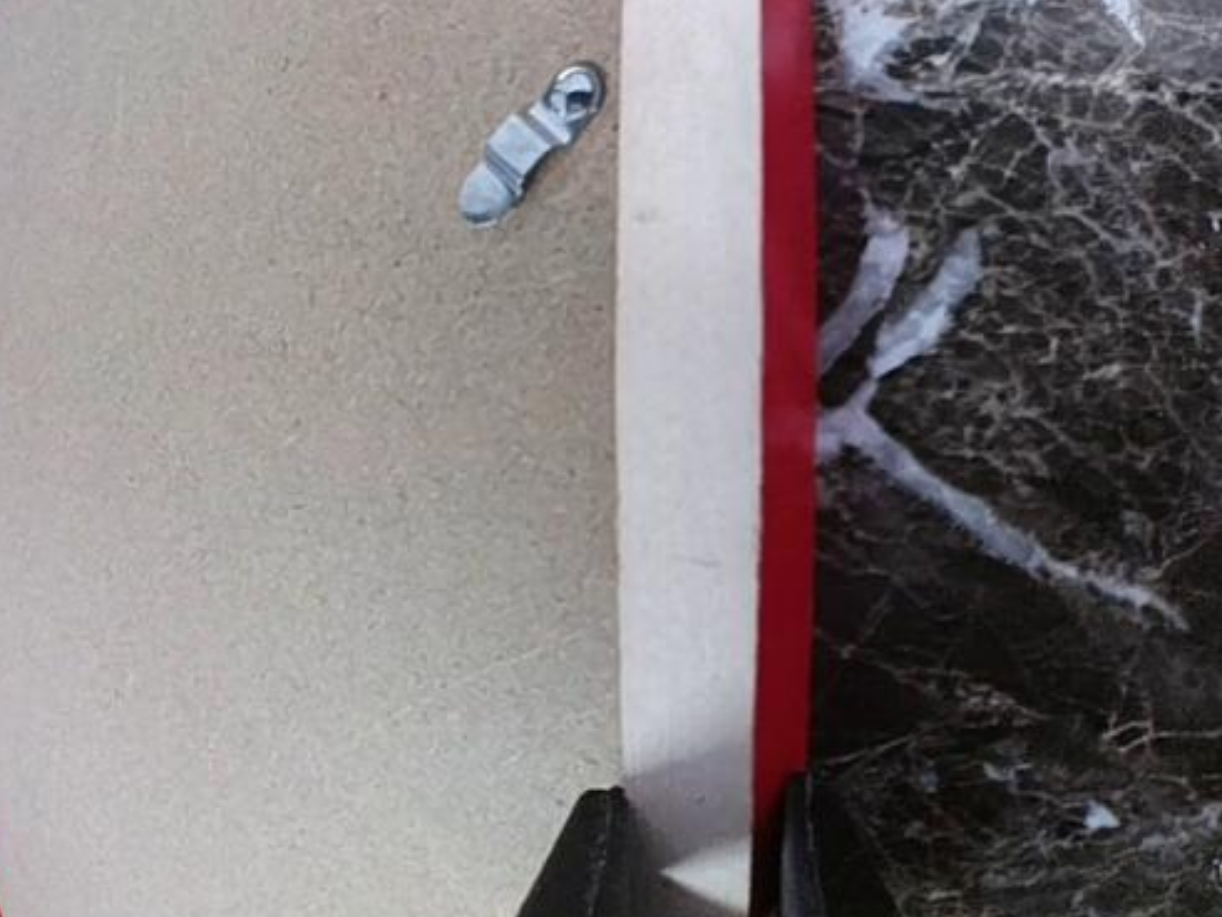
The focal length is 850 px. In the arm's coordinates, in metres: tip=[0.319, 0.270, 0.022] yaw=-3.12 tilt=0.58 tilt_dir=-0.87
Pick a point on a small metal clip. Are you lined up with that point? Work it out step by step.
Small metal clip: pixel (545, 127)
Where the gripper would land: (706, 823)
Offset right in the image: about -0.021 m
Offset up in the image: about 0.084 m
Image right, in the arm's axes = (cos(yaw), sin(yaw)) = (cos(-3.12), sin(-3.12)) = (-1.000, -0.022)
Image up, in the arm's axes = (-sin(yaw), cos(yaw)) = (0.022, -1.000)
Move = offset right * image right + offset up * image up = -0.021 * (-1.000, -0.022) + 0.084 * (0.022, -1.000) = (0.023, -0.084) m
Goal = tip + move = (0.319, 0.270) + (0.023, -0.084) = (0.342, 0.186) m
Distance to move = sqrt(0.023^2 + (-0.084)^2) = 0.087 m
Lined up (within 0.02 m)? 0.087 >= 0.02, so no
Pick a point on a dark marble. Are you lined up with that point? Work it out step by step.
Dark marble: pixel (1168, 652)
Where the gripper would land: (706, 823)
Offset right in the image: about 0.052 m
Offset up in the image: about 0.022 m
Image right, in the arm's axes = (cos(yaw), sin(yaw)) = (cos(-3.12), sin(-3.12)) = (-1.000, -0.022)
Image up, in the arm's axes = (-sin(yaw), cos(yaw)) = (0.022, -1.000)
Move = offset right * image right + offset up * image up = 0.052 * (-1.000, -0.022) + 0.022 * (0.022, -1.000) = (-0.052, -0.023) m
Goal = tip + move = (0.319, 0.270) + (-0.052, -0.023) = (0.267, 0.247) m
Distance to move = sqrt((-0.052)^2 + (-0.023)^2) = 0.057 m
Lined up (within 0.02 m)? 0.057 >= 0.02, so no
